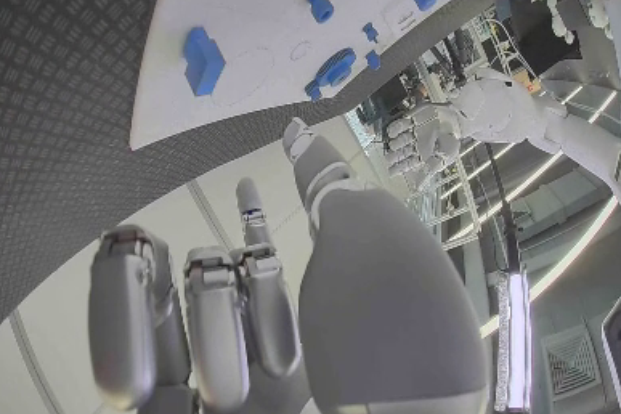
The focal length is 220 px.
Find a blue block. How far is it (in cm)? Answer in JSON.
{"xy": [206, 63], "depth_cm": 9.0}
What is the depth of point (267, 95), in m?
0.235
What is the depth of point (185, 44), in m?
0.092
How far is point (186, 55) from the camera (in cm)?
9.5
